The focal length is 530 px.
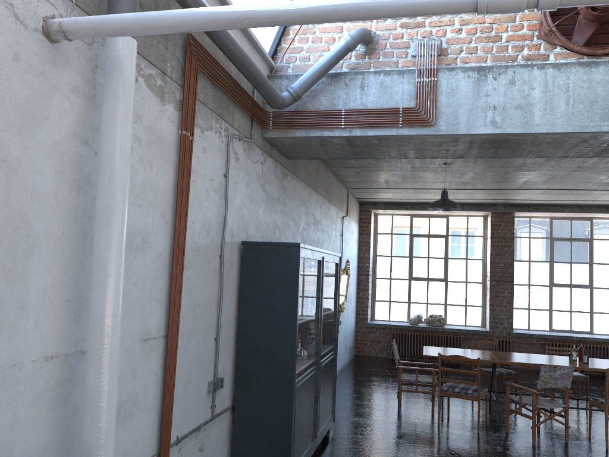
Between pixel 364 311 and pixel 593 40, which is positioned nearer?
pixel 593 40

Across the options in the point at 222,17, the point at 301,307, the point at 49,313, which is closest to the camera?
the point at 222,17

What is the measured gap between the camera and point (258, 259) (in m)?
4.87

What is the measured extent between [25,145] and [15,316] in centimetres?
75

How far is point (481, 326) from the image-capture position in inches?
529

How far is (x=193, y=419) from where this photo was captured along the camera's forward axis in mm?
4071

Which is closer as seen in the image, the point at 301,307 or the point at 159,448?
the point at 159,448

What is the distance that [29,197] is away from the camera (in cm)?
234

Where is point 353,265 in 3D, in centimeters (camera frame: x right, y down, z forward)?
(118, 90, 1273)

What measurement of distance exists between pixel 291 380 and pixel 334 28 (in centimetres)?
361

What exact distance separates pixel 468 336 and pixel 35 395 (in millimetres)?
11641

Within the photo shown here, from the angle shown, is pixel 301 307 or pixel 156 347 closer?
pixel 156 347

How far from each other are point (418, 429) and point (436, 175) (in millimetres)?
4577

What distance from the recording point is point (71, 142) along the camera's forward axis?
2604 mm

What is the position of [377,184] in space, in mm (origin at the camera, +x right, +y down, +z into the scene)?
(1494, -908, 10813)

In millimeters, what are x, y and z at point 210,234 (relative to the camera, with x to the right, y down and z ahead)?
(-765, 46, 4307)

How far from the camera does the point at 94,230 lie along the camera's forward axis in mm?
2566

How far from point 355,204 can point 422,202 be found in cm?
168

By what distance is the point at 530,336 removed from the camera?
12.4m

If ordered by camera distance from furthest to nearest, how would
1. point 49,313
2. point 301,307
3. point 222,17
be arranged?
point 301,307 → point 49,313 → point 222,17

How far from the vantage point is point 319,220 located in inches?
337

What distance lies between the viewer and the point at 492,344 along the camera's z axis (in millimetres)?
9299

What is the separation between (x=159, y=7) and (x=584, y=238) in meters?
12.6
